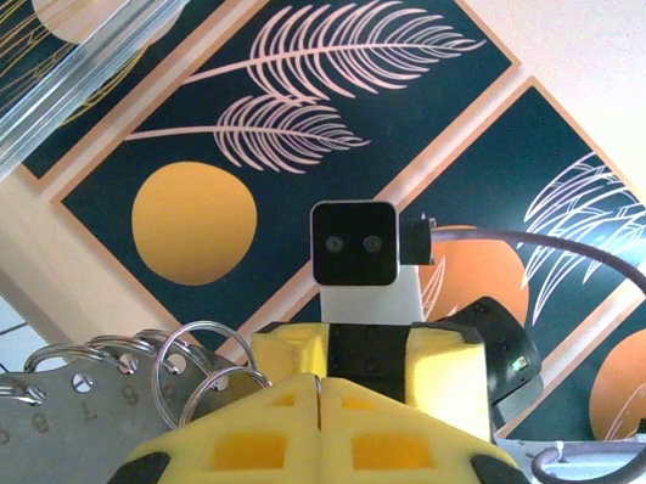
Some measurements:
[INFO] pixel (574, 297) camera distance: 0.727 m
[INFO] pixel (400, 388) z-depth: 0.214 m
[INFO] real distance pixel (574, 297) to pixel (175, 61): 0.679 m
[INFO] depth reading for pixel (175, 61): 0.671 m
